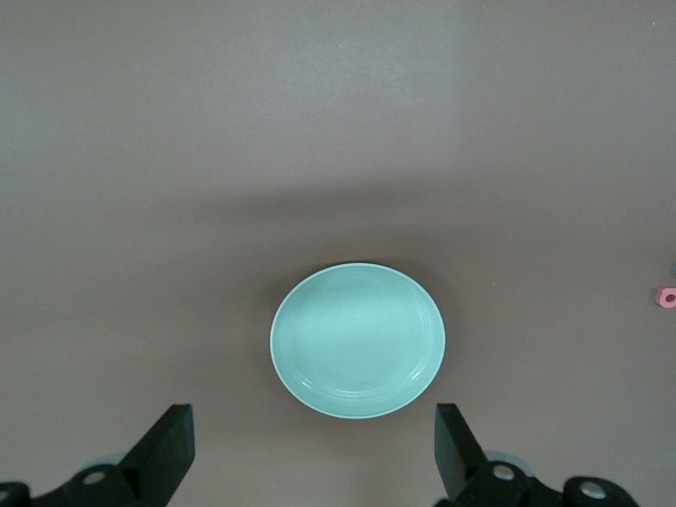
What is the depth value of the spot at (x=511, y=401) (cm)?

51.7 cm from the camera.

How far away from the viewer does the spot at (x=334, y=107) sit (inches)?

The depth is 16.2 in.

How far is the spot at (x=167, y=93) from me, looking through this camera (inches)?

It's about 16.0 in away.

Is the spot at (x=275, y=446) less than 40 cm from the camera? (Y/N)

N.

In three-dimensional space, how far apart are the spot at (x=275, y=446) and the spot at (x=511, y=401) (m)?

My estimate is 0.310 m.

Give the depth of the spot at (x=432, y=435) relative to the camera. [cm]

Estimated at 52.9 cm.

